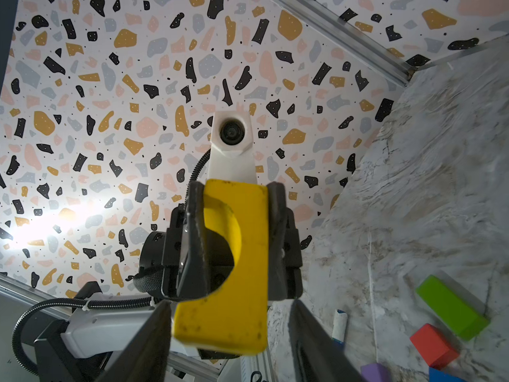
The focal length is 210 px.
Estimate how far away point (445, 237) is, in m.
0.288
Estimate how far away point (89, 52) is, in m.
0.564
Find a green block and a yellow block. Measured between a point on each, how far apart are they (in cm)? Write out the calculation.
Green block: pixel (464, 321), depth ≈ 22.4 cm
Yellow block: pixel (220, 322), depth ≈ 6.8 cm
Offset across the image ≈ 26.5 cm
Depth offset = 22.4 − 6.8 = 15.6 cm
Total distance = √(offset across the image² + depth offset²) = √(26.5² + 15.6²) = 30.8 cm
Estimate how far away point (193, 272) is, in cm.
11.2
